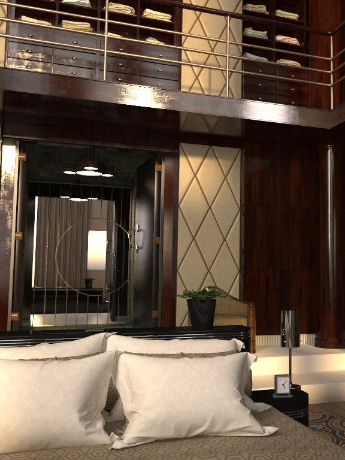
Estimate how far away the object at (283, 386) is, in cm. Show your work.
Endpoints: (282, 374), (282, 398)
Actual span ≈ 11.0 cm
Span in pixels = 398 - 374 = 24 px
Focal length ≈ 530 px
Distance from the camera = focal length × actual span / span in pixels = 530 × 11.0 / 24 = 242.9 cm
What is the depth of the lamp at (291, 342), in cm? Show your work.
Endpoints: (290, 310), (291, 391)
Actual span ≈ 40.3 cm
Span in pixels = √((291 - 290)² + (391 - 310)²) = 81 px
Distance from the camera = focal length × actual span / span in pixels = 530 × 40.3 / 81 = 263.7 cm
